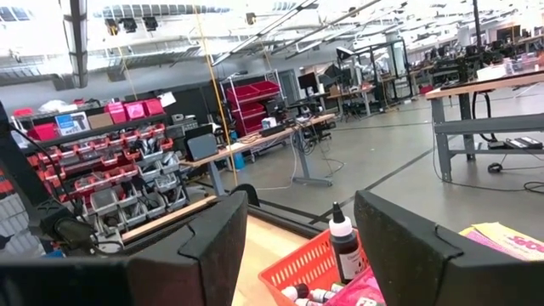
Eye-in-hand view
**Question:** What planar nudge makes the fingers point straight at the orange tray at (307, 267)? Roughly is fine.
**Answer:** 36 millimeters right / 223 millimeters down.

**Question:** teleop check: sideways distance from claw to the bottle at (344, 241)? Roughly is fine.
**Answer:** 77 millimeters right.

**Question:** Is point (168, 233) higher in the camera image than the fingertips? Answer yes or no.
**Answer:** No.

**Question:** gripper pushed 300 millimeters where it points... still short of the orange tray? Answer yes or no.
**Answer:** No.

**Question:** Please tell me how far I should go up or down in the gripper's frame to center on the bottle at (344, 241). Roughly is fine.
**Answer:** 162 millimeters down.

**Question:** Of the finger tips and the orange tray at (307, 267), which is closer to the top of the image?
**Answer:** The finger tips.

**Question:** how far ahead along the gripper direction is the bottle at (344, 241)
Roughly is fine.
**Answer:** About 181 millimeters.

